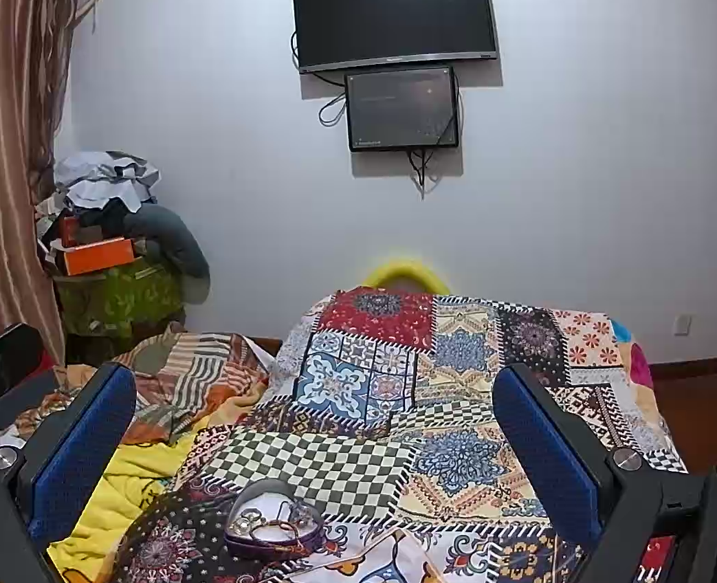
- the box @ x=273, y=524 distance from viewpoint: 39.1 centimetres.
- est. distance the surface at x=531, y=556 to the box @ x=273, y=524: 26.4 centimetres.
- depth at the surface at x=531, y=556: 33.5 centimetres.
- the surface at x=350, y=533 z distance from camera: 39.8 centimetres.
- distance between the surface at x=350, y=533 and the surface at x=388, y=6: 152.9 centimetres.
